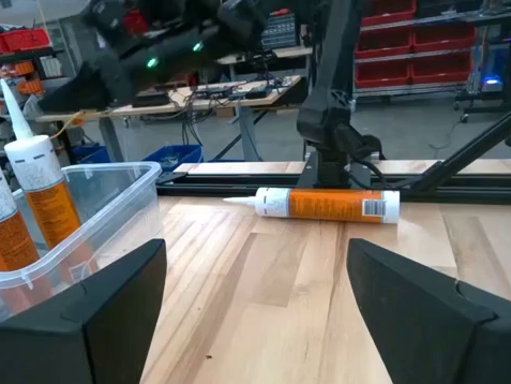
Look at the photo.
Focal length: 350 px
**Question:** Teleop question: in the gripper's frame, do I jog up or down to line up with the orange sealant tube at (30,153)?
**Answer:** It's down.

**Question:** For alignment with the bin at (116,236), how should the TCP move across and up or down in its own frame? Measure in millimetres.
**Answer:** It's 133 millimetres to the left and 116 millimetres down.

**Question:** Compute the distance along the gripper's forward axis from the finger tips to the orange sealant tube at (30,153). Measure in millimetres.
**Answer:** Estimated 281 millimetres.

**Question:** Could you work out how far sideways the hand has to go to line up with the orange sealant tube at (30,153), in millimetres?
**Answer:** My estimate is 232 millimetres to the left.

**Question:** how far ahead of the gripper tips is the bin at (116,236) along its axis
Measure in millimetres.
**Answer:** Approx. 245 millimetres.

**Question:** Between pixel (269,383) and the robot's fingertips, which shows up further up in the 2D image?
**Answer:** The robot's fingertips are further up in the 2D image.

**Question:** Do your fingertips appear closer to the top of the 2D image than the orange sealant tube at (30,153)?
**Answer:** No.

